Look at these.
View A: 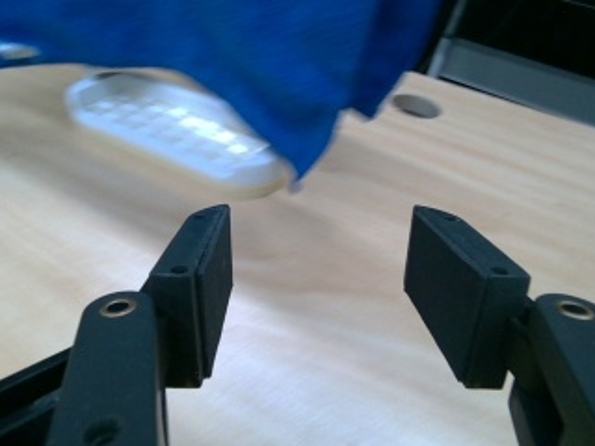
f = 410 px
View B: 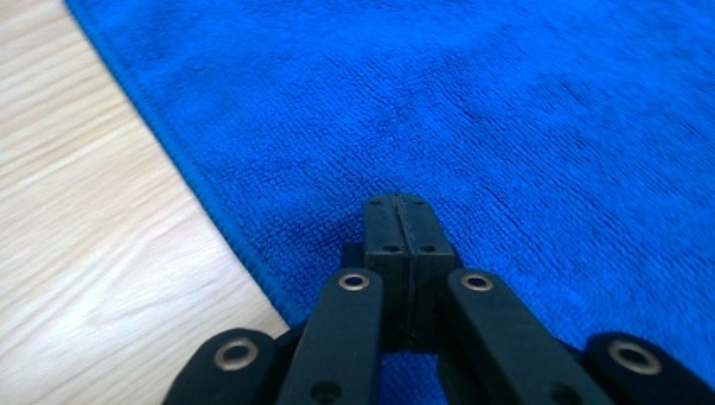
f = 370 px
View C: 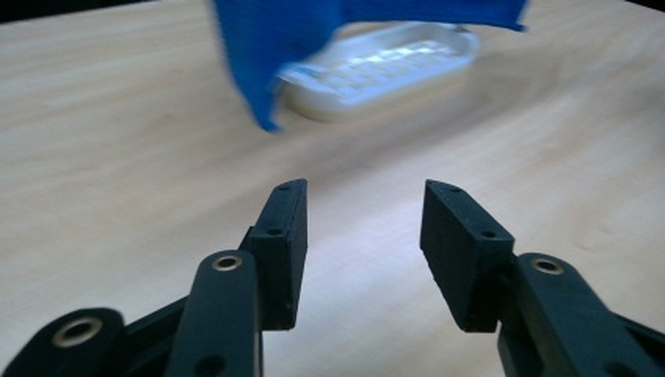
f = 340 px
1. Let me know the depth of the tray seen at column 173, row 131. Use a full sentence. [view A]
The z-distance from the camera to the tray seen at column 173, row 131 is 28.1cm.
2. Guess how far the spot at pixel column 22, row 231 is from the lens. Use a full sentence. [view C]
From the lens, the spot at pixel column 22, row 231 is about 17.4cm away.
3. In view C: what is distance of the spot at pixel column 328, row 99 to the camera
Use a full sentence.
The picture puts the spot at pixel column 328, row 99 at a depth of 22.9cm.
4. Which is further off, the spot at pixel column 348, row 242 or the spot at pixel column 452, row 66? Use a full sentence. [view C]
Between the spot at pixel column 348, row 242 and the spot at pixel column 452, row 66, the object deeper in the scene is the spot at pixel column 452, row 66.
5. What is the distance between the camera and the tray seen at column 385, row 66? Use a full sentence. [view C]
The z-distance from the camera to the tray seen at column 385, row 66 is 27.4cm.
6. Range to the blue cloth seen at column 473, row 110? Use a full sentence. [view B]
The blue cloth seen at column 473, row 110 sits 15.7cm from the camera.
